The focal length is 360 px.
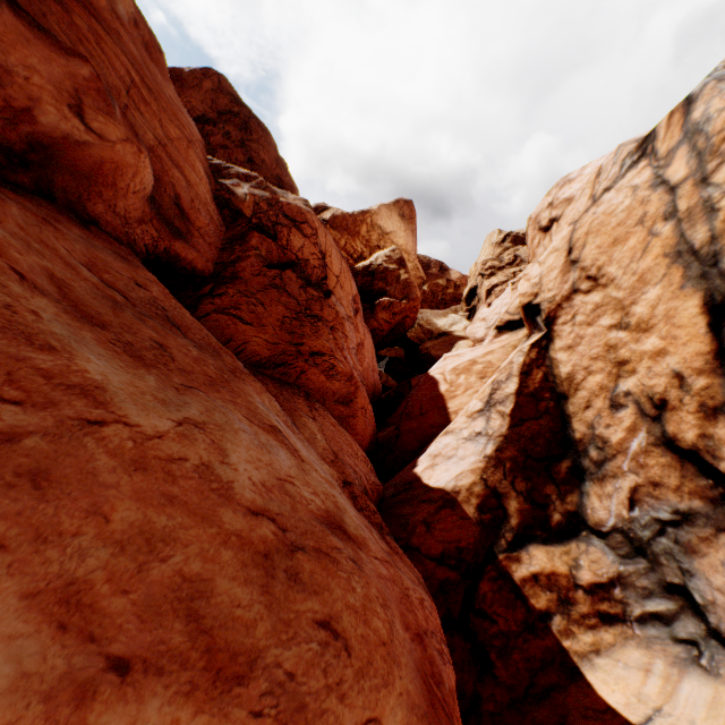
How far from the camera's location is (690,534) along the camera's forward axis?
30.1 ft

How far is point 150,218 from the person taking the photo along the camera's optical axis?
12.7 meters

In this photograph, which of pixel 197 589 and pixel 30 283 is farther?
pixel 30 283

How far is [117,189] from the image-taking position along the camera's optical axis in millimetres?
11094

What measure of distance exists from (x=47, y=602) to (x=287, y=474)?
378 centimetres

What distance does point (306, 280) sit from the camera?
20484mm

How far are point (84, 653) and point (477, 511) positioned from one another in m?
10.7

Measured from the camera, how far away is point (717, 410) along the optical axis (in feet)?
28.2

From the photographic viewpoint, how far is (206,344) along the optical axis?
945cm

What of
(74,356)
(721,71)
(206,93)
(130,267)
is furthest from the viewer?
(206,93)

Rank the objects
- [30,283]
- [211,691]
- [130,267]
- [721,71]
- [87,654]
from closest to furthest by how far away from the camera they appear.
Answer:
1. [87,654]
2. [211,691]
3. [30,283]
4. [130,267]
5. [721,71]

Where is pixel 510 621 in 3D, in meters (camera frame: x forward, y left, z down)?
(10.05, -4.10, 7.17)

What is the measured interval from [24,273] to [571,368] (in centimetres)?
1474

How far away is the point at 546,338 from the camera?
548 inches

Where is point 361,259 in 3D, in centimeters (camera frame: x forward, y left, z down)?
(5638, 9, -1594)

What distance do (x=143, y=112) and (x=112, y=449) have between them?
15820mm

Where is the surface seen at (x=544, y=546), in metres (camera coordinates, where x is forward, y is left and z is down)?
(11.24, -5.64, 5.71)

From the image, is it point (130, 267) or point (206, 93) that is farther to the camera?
point (206, 93)

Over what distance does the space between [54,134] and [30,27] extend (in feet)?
10.0

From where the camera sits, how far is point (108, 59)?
42.6 ft

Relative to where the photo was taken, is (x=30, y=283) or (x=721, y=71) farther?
(x=721, y=71)

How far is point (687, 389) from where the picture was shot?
9.31 meters

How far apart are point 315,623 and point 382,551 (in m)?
3.06
